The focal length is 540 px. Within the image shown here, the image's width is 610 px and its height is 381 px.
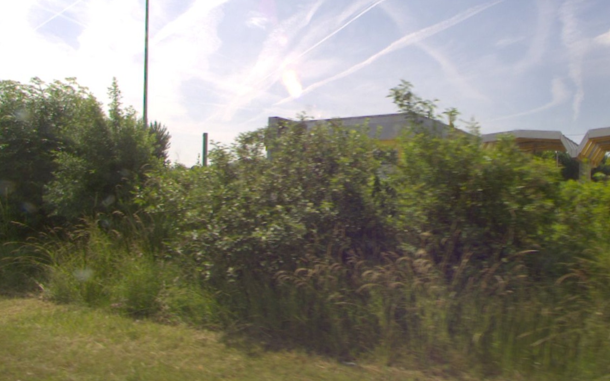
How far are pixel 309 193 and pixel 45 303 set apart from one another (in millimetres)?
4458

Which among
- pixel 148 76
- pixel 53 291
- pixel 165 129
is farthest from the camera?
pixel 165 129

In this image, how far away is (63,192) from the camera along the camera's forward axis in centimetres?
976

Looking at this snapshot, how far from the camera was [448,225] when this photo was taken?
20.8ft

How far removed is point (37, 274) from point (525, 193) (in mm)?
7857

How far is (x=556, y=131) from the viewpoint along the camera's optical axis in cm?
2322

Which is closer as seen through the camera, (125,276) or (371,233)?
(371,233)

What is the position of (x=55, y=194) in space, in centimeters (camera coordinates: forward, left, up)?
(969, 427, -7)

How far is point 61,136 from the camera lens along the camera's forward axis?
11519mm

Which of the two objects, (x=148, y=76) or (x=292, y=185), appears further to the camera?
(x=148, y=76)

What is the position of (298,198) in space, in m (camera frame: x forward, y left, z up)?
(6.90, 0.07, -0.09)

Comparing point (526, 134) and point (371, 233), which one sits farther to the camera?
point (526, 134)

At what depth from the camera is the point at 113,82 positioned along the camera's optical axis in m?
10.4

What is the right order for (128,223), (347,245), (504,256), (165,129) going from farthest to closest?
(165,129)
(128,223)
(347,245)
(504,256)

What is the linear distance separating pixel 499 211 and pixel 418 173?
3.88 ft

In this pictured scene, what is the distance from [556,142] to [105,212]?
2241 centimetres

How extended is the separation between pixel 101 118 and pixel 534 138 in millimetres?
19655

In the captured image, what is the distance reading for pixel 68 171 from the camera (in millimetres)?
10146

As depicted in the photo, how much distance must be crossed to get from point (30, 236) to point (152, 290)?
15.4ft

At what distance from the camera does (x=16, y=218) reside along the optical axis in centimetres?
1071

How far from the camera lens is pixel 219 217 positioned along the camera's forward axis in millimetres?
6444

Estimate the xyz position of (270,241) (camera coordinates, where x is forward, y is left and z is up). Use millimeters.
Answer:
(6116, 373, -553)

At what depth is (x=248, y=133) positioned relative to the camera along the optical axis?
296 inches
